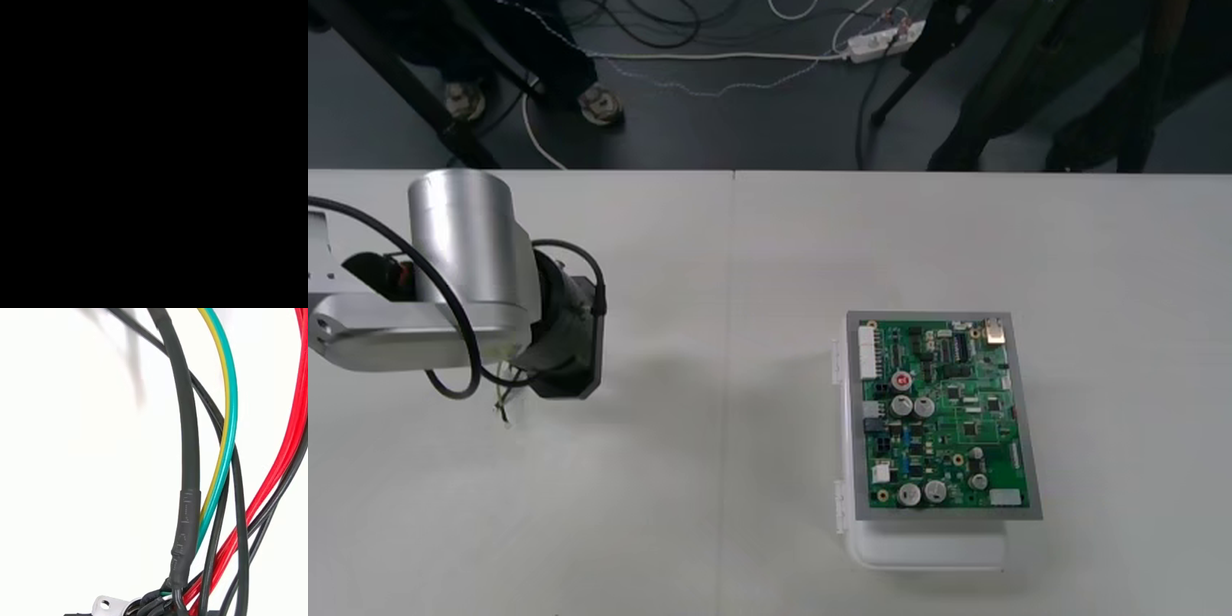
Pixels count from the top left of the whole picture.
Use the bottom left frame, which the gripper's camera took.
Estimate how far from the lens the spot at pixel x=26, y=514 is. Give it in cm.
16.6

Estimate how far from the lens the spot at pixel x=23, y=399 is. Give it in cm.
14.9

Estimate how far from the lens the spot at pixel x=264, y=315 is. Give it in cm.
14.9

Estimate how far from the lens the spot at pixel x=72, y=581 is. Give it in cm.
18.1

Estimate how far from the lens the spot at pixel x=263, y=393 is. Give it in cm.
15.9

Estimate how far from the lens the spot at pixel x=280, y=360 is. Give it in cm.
15.5

